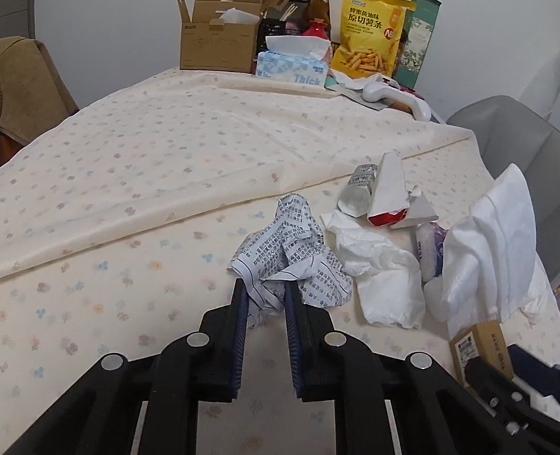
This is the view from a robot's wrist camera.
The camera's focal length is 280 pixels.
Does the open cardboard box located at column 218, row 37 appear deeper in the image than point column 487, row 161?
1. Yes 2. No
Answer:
2
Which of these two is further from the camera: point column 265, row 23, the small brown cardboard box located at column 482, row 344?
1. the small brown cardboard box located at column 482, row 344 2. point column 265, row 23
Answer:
2
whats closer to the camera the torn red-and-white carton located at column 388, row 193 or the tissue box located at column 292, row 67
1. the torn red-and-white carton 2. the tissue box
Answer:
1
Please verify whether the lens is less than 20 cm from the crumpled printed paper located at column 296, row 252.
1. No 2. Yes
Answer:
2
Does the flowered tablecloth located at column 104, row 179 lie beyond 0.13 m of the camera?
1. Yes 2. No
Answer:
1
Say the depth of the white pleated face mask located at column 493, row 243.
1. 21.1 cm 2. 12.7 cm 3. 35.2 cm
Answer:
2
